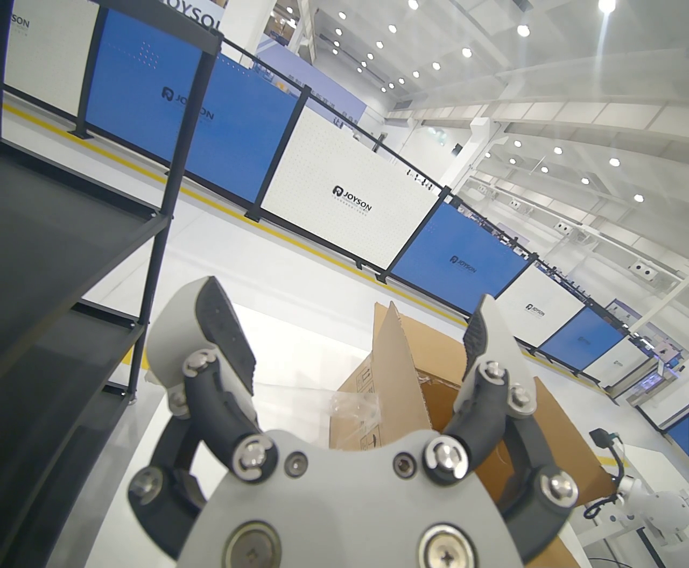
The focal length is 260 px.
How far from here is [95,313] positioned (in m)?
0.641

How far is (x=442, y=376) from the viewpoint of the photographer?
52.5 centimetres

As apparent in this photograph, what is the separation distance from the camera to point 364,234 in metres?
2.615

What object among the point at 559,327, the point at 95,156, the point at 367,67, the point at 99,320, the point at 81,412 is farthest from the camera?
the point at 367,67

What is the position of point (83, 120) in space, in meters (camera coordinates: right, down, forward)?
(-2.135, -1.295, 1.848)

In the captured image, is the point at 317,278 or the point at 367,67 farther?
the point at 367,67

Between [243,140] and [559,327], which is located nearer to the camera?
[243,140]

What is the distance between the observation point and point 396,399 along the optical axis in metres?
0.319

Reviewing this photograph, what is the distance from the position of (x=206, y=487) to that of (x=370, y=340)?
1675mm

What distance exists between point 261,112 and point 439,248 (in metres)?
2.102

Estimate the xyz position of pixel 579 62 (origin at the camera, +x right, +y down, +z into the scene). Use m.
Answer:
(3.649, -3.574, 3.648)

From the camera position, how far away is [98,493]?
0.657 metres

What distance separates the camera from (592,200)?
5.622m

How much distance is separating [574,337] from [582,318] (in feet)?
1.184

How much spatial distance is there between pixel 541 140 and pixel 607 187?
1817mm

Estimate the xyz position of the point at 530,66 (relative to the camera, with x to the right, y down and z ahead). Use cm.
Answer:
(317.5, -389.1, 423.7)

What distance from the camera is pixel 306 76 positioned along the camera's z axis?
357.2cm

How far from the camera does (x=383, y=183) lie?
2.353 metres

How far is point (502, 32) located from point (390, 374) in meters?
6.047

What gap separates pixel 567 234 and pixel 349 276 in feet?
19.240

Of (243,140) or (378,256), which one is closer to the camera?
(243,140)

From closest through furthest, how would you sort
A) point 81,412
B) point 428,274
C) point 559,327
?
point 81,412, point 428,274, point 559,327

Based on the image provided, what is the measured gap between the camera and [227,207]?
2366mm
